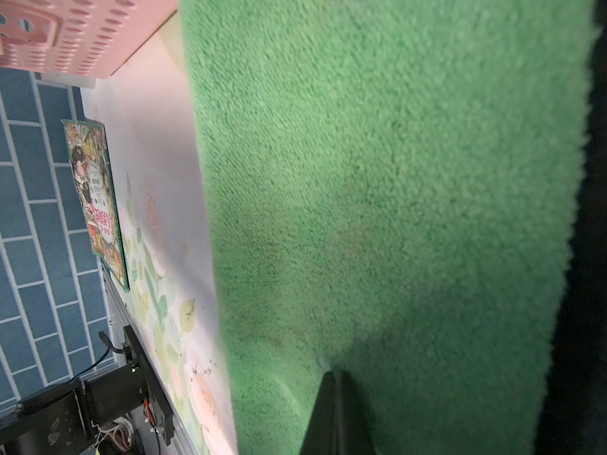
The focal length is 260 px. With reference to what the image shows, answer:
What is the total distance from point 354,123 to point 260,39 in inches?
1.81

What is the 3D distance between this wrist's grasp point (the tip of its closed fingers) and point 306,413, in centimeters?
3.4

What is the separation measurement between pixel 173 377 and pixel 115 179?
0.835 feet

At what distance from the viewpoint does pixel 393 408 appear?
8.1cm

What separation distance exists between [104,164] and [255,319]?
0.388 meters

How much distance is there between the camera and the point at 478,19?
5.2cm

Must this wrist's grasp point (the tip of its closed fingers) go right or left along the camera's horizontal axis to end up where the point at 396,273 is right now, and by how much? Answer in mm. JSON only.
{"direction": "right", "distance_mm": 18}

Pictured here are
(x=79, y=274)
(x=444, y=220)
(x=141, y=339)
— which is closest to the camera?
(x=444, y=220)

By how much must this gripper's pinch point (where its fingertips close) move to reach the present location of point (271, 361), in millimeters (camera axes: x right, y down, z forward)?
(-26, 8, 33)

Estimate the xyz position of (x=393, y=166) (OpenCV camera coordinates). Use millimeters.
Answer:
(25, -15, 68)

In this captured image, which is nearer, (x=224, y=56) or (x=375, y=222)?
(x=375, y=222)

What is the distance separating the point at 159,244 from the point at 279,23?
245 millimetres

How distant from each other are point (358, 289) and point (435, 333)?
0.026 metres

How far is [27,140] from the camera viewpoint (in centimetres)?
48.4

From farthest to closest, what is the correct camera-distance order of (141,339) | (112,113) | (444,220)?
1. (141,339)
2. (112,113)
3. (444,220)

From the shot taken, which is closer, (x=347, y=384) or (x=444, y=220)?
(x=444, y=220)

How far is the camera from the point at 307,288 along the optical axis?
0.325 feet

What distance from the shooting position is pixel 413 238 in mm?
68

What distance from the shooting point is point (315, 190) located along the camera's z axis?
86mm

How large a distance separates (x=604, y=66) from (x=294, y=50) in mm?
74

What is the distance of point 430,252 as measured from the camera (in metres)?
0.066

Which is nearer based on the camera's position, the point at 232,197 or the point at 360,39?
the point at 360,39

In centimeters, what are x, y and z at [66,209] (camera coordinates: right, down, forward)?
(-45.3, -3.2, 54.5)

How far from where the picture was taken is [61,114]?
0.498 meters

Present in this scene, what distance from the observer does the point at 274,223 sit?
0.340ft

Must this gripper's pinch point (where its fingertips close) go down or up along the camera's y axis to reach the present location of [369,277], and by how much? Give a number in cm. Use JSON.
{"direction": "up", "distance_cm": 3.8}

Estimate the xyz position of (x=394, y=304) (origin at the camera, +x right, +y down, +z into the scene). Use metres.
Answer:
(0.028, 0.022, 0.076)
